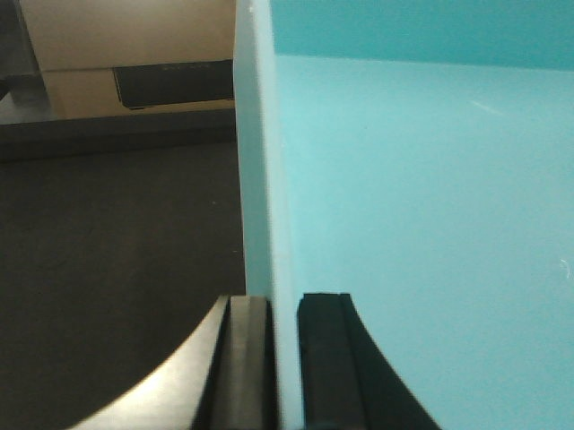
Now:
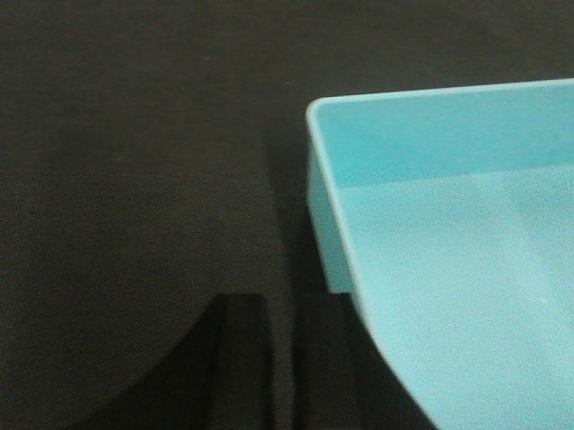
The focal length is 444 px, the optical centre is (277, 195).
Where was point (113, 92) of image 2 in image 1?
[102, 397]
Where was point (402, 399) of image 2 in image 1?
on the gripper
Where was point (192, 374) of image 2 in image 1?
on the gripper
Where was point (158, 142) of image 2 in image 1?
out of view
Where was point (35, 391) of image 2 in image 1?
out of view
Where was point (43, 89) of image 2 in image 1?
[49, 401]
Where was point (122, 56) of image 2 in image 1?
[109, 362]
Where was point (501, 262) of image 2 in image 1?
out of view
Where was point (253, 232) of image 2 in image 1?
out of view
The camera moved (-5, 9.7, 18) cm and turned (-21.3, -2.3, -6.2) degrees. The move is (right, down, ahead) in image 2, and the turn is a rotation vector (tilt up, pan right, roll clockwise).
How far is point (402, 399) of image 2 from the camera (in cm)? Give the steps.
In image 1: it moves with the camera, so can't triangulate
Depth by eye ≈ 7.3 cm
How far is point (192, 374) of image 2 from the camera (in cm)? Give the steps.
In image 1: it moves with the camera, so can't triangulate
Depth by eye ≈ 7.7 cm
